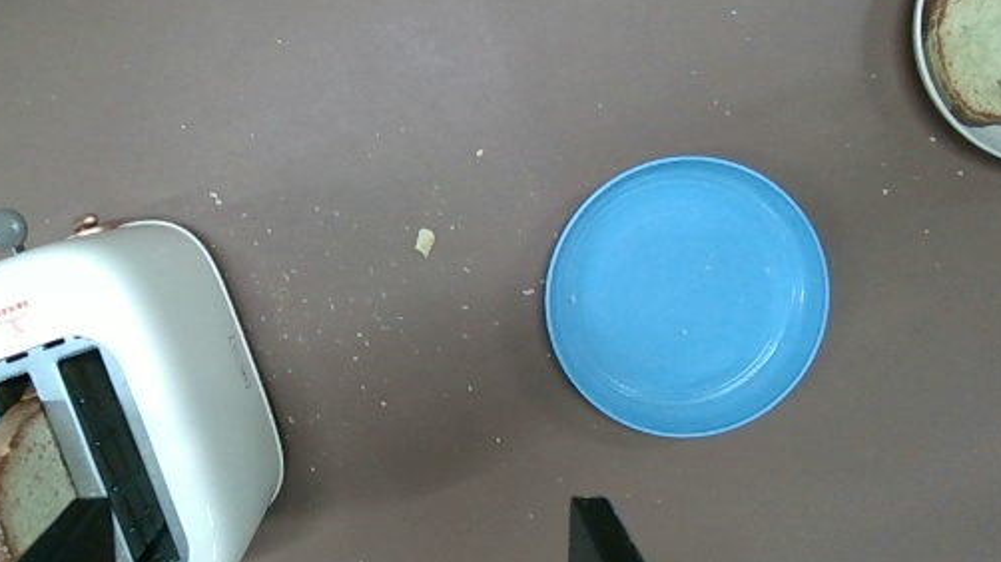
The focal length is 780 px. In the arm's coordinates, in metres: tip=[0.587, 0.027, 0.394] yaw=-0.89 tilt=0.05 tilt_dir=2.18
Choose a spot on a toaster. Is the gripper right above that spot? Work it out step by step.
Toaster: pixel (110, 317)
Where the gripper would land: (406, 260)
Gap right in the picture ≈ -0.151 m
Gap up in the picture ≈ -0.007 m
Picture right, in the arm's axes = (cos(yaw), sin(yaw)) = (cos(-0.89), sin(-0.89)) = (0.629, -0.777)
Picture up, in the arm's axes = (-sin(yaw), cos(yaw)) = (0.777, 0.629)
Move = gap right × picture right + gap up × picture up = -0.151 × (0.629, -0.777) + (-0.007) × (0.777, 0.629) = (-0.100, 0.113) m
New position = tip + move = (0.587, 0.027) + (-0.100, 0.113) = (0.487, 0.140) m
Distance to move = √((-0.100)² + 0.113²) = 0.151 m
Lined up (within 0.02 m)? 0.151 ≥ 0.02, so no
